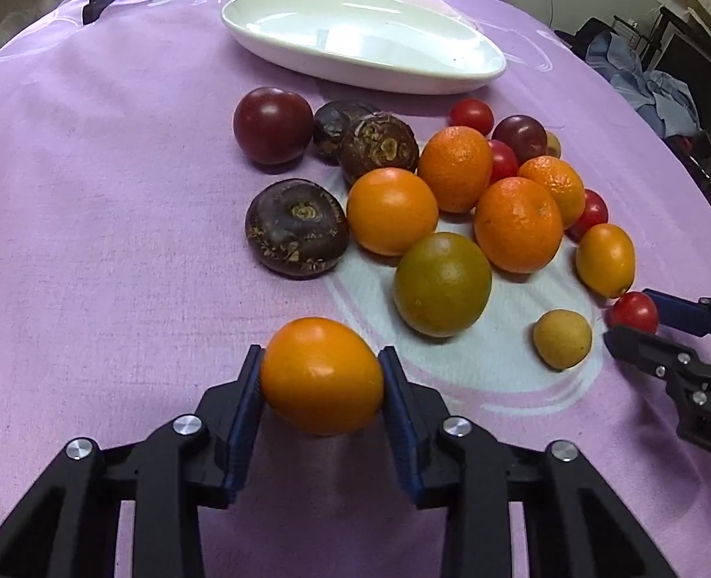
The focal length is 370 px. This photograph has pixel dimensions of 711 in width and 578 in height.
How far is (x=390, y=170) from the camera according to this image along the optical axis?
14.5 centimetres

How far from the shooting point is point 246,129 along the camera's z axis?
0.16 meters

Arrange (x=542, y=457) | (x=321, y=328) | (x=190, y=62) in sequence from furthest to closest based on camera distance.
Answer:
(x=190, y=62), (x=321, y=328), (x=542, y=457)

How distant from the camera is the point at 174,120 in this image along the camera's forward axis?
18.7cm

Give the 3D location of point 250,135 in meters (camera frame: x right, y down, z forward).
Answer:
(-0.049, -0.072, 0.157)

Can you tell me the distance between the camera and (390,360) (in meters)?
0.11

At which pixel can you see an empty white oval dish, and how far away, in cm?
[362,39], 28.7 cm

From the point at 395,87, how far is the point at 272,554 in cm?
25.0

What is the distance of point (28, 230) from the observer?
12.8 cm

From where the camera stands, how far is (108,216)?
0.14m

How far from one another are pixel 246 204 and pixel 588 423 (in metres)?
0.19

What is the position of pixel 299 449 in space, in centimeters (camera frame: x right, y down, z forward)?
(-1.8, 5.3, 11.2)

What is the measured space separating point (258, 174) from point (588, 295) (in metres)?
0.19

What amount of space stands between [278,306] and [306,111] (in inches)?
3.88

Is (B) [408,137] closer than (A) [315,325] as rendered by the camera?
No

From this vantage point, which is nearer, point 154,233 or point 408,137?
point 154,233

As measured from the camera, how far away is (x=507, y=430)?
127mm

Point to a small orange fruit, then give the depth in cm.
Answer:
(322, 376), 9.6 cm

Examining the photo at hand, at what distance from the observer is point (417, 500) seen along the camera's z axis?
0.07 m
